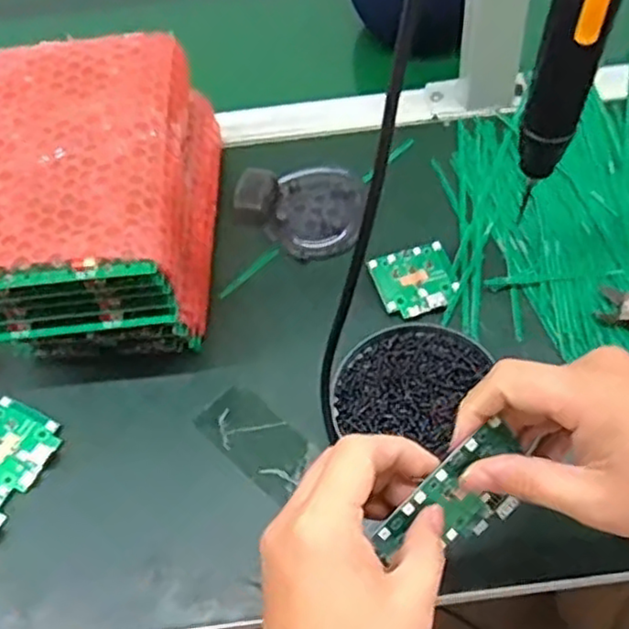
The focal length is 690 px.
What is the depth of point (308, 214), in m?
0.530
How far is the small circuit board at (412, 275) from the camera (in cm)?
50.6
